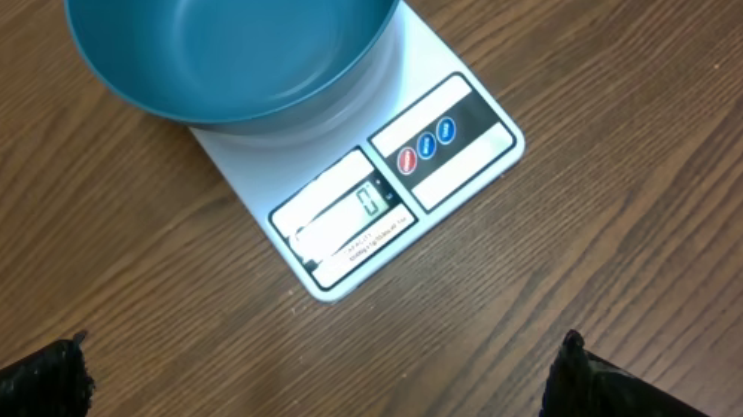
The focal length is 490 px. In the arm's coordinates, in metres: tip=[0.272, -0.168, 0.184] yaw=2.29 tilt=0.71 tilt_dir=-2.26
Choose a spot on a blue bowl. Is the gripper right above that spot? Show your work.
Blue bowl: at (228, 17)
Where the gripper would land: (366, 336)
Gap right in the image ≈ -0.080 m
Gap up in the image ≈ 0.185 m
Image right, in the arm's axes = (cos(yaw), sin(yaw)) = (cos(2.29), sin(2.29)) = (-0.659, 0.752)
Image up, in the arm's axes = (-sin(yaw), cos(yaw)) = (-0.752, -0.659)
Move = gap right × image right + gap up × image up = -0.080 × (-0.659, 0.752) + 0.185 × (-0.752, -0.659) = (-0.086, -0.182) m
Target = tip + move = (0.272, -0.168) + (-0.086, -0.182) = (0.186, -0.350) m
Distance to move = √((-0.086)² + (-0.182)²) = 0.201 m
Lined up (within 0.02 m)? 0.201 ≥ 0.02, so no
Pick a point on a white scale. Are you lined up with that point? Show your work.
White scale: at (347, 182)
Where the gripper would land: (366, 336)
Gap right in the image ≈ -0.009 m
Gap up in the image ≈ 0.087 m
Image right, in the arm's axes = (cos(yaw), sin(yaw)) = (cos(2.29), sin(2.29)) = (-0.659, 0.752)
Image up, in the arm's axes = (-sin(yaw), cos(yaw)) = (-0.752, -0.659)
Move = gap right × image right + gap up × image up = -0.009 × (-0.659, 0.752) + 0.087 × (-0.752, -0.659) = (-0.059, -0.064) m
Target = tip + move = (0.272, -0.168) + (-0.059, -0.064) = (0.213, -0.232) m
Distance to move = √((-0.059)² + (-0.064)²) = 0.087 m
Lined up (within 0.02 m)? 0.087 ≥ 0.02, so no
